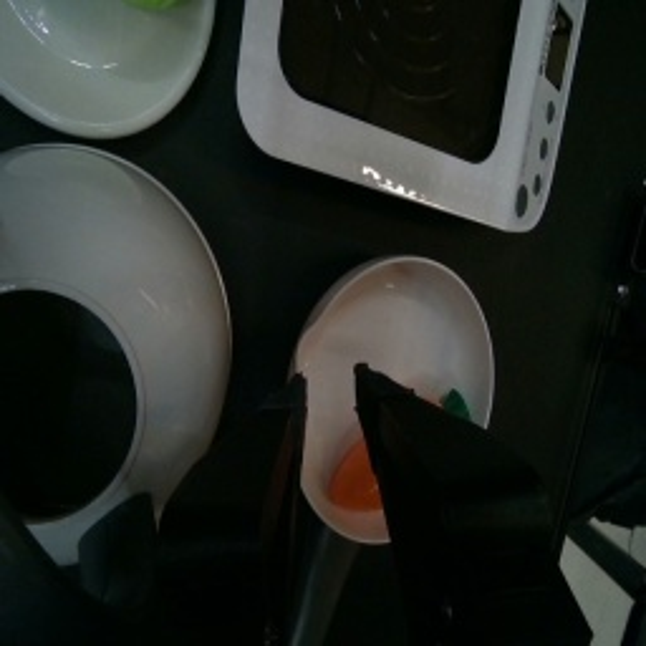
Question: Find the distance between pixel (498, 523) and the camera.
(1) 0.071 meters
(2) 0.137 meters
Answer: 1

